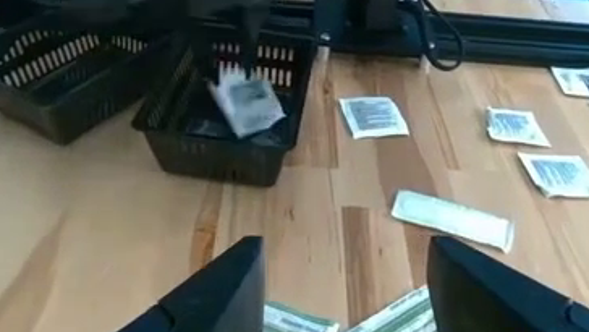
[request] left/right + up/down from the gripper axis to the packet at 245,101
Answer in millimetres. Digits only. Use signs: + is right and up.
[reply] -62, -48
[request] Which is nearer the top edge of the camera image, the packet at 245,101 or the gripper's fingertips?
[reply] the packet at 245,101
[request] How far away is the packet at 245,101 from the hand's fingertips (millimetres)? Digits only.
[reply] 342
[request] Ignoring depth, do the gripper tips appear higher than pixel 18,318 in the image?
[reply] yes
